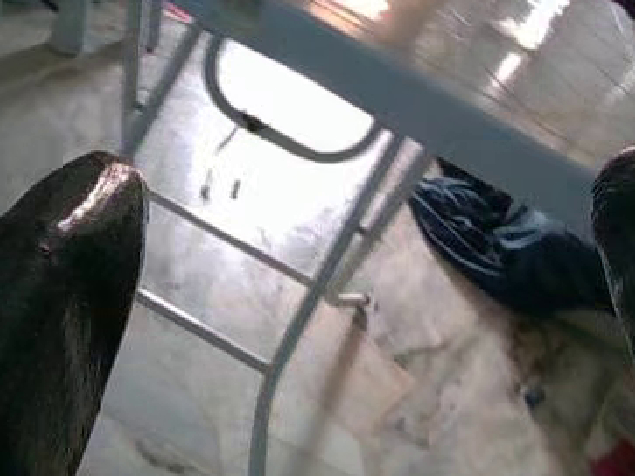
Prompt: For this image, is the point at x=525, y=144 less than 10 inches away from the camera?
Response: no

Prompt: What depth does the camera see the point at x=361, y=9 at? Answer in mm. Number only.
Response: 509

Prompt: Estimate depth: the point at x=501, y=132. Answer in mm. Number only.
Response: 462

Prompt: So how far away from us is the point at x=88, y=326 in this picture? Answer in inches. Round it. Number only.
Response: 3

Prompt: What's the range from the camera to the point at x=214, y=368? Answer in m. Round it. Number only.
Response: 1.17

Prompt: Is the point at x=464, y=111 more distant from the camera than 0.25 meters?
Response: yes

